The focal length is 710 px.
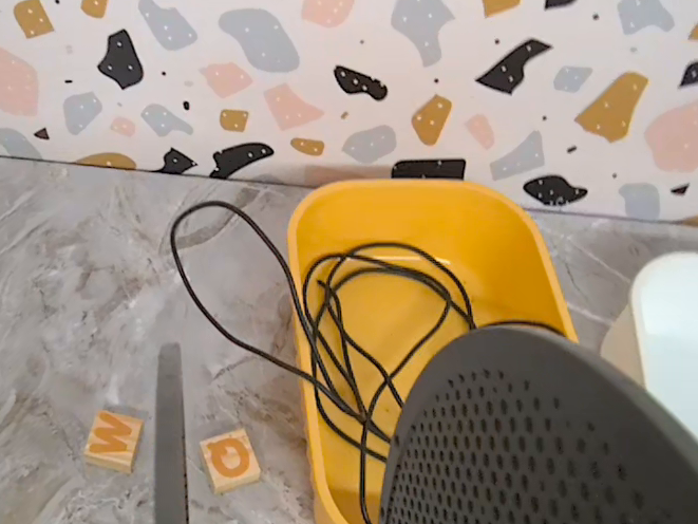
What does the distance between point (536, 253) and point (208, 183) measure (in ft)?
0.79

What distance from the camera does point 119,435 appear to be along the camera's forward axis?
405 mm

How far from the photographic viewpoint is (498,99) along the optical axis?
560 mm

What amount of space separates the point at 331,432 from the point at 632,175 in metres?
0.32

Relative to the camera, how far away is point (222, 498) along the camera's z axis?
41.0cm

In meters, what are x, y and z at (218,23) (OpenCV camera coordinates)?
(-0.092, -0.145, 0.493)

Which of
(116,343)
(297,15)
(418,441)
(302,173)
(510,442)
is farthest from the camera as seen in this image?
(302,173)

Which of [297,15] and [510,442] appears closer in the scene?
[510,442]

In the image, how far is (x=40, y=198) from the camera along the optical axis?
517 mm

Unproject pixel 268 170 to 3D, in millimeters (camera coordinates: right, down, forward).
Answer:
(-70, -66, 590)

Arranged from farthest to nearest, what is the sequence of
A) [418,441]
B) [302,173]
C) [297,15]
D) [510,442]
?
[302,173]
[297,15]
[418,441]
[510,442]

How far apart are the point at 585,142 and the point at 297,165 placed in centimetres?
21.1

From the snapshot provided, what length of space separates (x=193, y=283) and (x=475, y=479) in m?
0.39

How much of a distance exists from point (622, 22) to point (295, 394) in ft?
0.99

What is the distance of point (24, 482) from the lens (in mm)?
388

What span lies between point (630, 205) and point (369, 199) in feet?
0.81

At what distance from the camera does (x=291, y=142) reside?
0.57 metres

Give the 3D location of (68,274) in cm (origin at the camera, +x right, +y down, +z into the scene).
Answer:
(-20.1, 0.8, 48.2)

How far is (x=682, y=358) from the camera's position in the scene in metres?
0.54

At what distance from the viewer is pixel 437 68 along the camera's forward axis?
0.54 metres

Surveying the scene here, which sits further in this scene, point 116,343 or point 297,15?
point 297,15

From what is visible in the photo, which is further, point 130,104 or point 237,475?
point 130,104

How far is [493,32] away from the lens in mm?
520
